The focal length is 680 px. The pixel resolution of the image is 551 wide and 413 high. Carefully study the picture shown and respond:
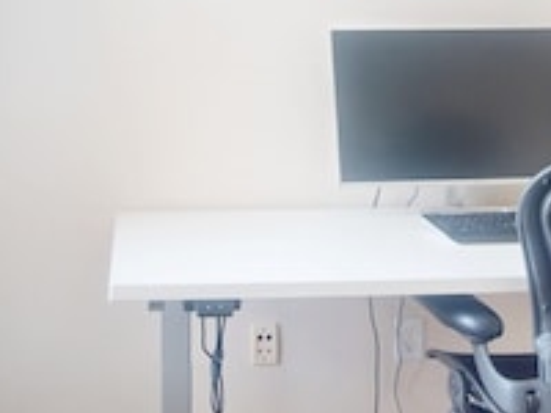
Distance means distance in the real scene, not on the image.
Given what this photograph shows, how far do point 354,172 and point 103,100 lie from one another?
71 cm

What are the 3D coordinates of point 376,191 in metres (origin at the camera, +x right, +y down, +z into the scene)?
(0.27, -0.06, 2.04)

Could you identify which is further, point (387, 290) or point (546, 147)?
point (546, 147)

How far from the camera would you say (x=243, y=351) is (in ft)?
6.82

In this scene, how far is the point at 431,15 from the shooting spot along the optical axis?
200cm

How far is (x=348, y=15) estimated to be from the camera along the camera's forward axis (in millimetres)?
1954

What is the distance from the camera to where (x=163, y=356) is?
1638 mm

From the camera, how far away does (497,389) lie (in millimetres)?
1434

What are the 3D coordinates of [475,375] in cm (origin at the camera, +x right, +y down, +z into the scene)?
(39, 32, 152)

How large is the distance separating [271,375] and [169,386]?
52cm

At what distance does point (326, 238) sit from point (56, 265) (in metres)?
0.78

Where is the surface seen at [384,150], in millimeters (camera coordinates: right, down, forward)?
(266, -157, 1799)

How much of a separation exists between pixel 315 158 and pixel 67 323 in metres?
0.85

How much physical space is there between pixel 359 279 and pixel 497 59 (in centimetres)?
83

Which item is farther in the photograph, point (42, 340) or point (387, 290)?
point (42, 340)

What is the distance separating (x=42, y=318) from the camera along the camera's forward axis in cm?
194

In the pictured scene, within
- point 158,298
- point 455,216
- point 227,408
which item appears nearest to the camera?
point 158,298

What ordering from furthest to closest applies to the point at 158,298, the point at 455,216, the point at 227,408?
1. the point at 227,408
2. the point at 455,216
3. the point at 158,298

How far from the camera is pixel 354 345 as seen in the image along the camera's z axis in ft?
7.00

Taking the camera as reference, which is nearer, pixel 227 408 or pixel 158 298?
pixel 158 298

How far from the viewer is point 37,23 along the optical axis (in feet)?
5.83

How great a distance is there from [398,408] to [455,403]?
675 millimetres

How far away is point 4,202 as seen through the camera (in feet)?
6.08
